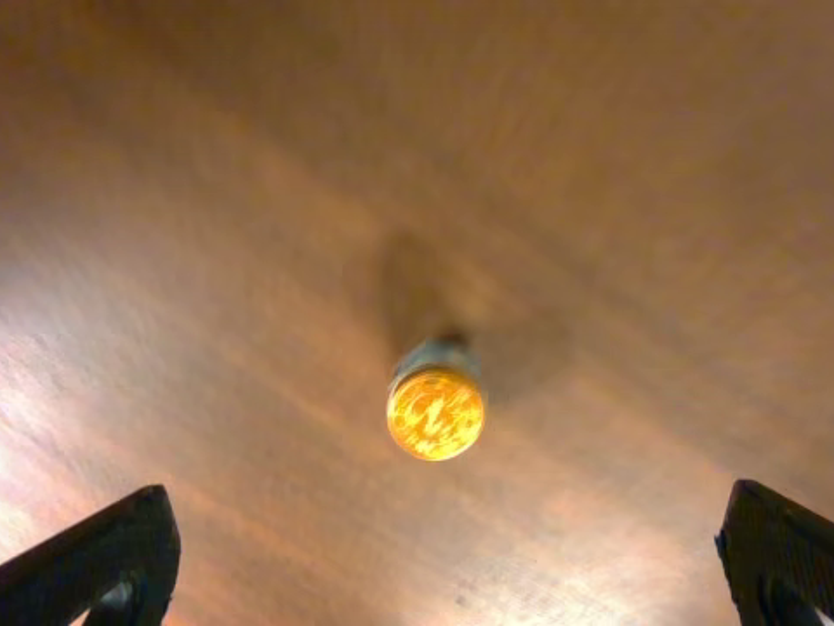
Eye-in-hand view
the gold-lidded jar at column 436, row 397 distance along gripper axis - 5.0 inches
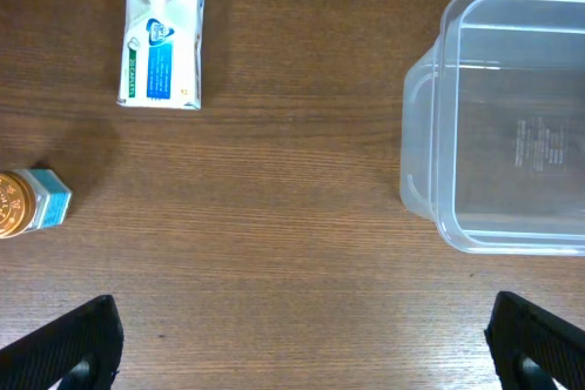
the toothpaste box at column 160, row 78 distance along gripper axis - 6.8 inches
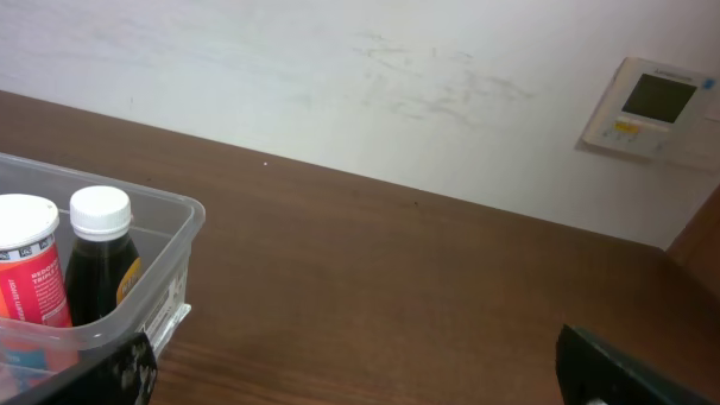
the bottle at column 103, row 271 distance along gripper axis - 4.6 inches
